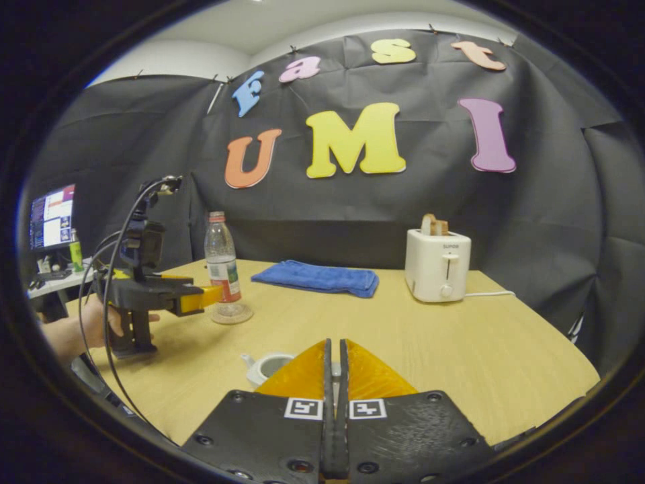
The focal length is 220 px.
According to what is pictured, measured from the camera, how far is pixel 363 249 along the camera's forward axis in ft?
2.336

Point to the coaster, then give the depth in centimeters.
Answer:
(232, 314), 38.2 centimeters

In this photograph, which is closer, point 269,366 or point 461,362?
point 269,366

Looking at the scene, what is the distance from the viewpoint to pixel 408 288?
0.527 metres

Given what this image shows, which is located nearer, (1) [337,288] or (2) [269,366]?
(2) [269,366]

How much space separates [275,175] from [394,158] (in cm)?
47.1

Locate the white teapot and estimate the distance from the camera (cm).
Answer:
(267, 366), 17.7 cm

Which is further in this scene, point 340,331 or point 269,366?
point 340,331

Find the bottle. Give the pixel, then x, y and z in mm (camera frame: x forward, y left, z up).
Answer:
(221,262), at (355, 183, -40)

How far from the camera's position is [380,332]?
1.079 ft

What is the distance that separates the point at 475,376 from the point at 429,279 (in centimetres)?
27.2

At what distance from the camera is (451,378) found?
0.179 metres

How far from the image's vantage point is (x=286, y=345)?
29.6 centimetres

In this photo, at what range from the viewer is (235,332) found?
0.326m

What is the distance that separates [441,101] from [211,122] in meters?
1.246

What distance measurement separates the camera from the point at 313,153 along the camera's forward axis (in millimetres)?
760

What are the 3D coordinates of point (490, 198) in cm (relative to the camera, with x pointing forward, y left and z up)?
(49.0, -50.0, 15.5)

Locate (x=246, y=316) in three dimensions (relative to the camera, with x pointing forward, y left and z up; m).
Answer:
(0.385, 0.154, -0.165)

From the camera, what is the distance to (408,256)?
1.904 feet

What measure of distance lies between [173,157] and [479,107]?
1423 mm

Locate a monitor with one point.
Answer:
[49, 216]
